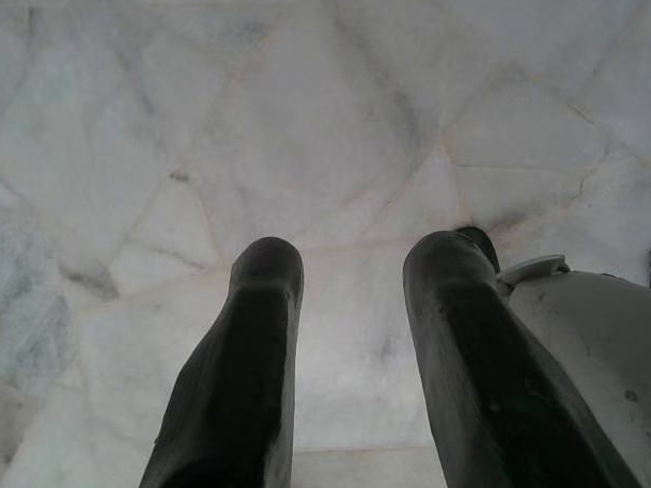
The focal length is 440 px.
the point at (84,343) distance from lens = 69.8 centimeters
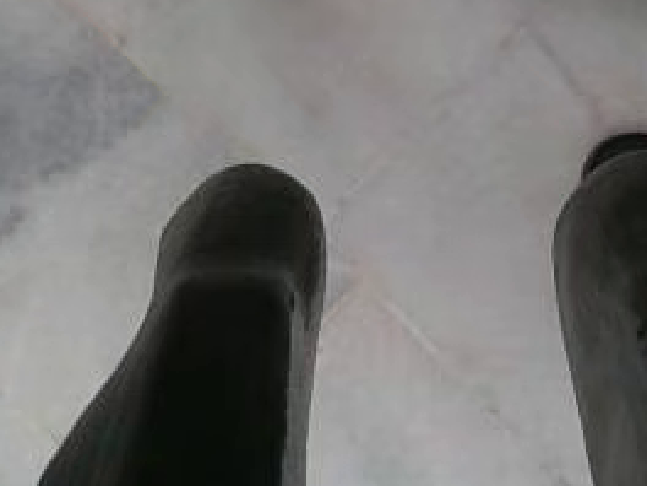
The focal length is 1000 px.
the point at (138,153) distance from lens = 64.0 centimeters
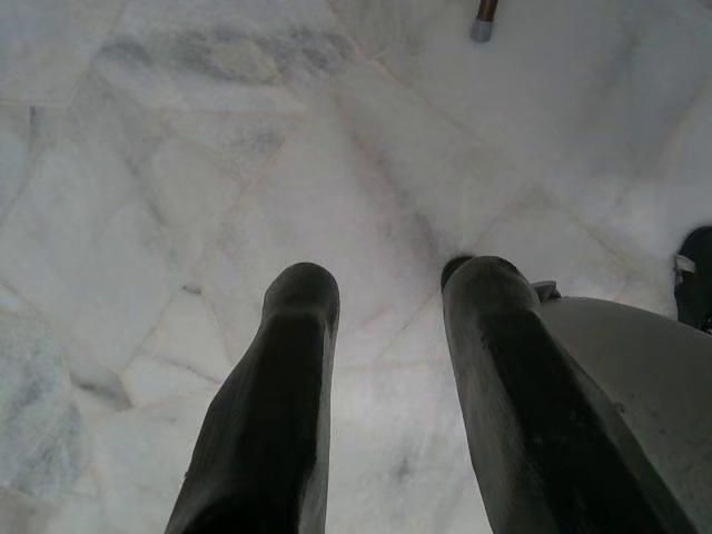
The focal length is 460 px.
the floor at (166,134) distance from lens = 63.0 centimeters
